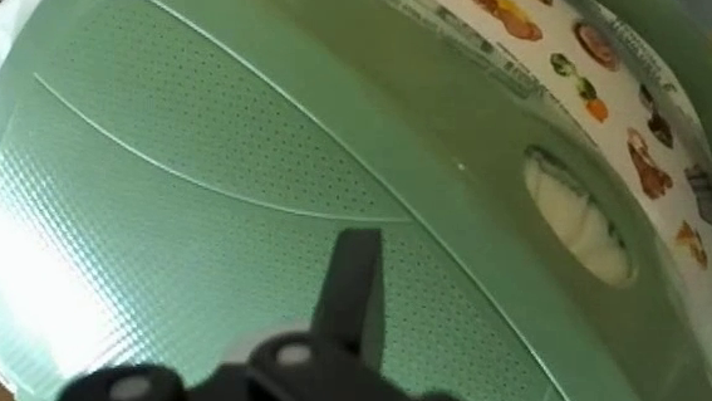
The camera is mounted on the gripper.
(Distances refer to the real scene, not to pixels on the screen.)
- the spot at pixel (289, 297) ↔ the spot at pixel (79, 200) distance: 7cm
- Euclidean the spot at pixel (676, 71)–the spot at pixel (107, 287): 19cm
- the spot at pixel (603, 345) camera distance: 22cm
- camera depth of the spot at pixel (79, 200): 28cm
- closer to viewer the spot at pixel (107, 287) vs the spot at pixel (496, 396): the spot at pixel (496, 396)
